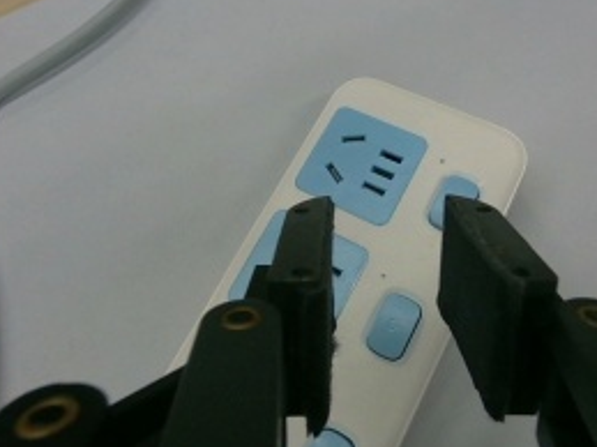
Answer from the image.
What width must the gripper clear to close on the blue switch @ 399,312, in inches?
0.4 in
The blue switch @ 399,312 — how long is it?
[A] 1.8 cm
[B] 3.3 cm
A
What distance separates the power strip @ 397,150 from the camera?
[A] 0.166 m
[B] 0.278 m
A
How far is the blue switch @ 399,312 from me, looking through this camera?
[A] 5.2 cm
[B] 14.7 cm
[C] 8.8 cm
B
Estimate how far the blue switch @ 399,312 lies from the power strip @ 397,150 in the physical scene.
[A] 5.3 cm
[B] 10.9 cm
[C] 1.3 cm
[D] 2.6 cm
A
